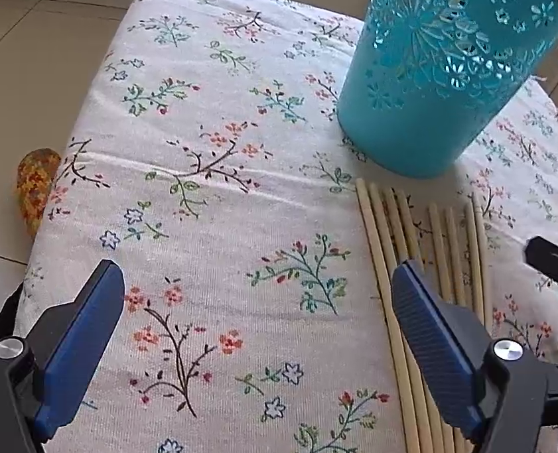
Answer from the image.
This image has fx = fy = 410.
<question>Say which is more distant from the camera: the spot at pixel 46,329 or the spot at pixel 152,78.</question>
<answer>Between the spot at pixel 46,329 and the spot at pixel 152,78, the object deeper in the scene is the spot at pixel 152,78.</answer>
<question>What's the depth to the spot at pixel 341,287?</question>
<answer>The depth of the spot at pixel 341,287 is 205 mm.</answer>
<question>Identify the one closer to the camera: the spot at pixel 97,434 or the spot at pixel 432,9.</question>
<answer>In this photo, of the spot at pixel 97,434 and the spot at pixel 432,9, the one closer to the camera is the spot at pixel 97,434.</answer>
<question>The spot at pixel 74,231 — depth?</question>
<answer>Along the camera's viewing axis, the spot at pixel 74,231 is 176 mm out.</answer>
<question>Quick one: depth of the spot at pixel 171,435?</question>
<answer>The spot at pixel 171,435 sits 140 mm from the camera.</answer>
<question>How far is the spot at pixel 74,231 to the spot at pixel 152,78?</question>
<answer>The straight-line distance between the spot at pixel 74,231 and the spot at pixel 152,78 is 127 mm.</answer>
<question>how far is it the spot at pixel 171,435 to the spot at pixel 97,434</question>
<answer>The real-world distance between the spot at pixel 171,435 and the spot at pixel 97,434 is approximately 28 mm.</answer>
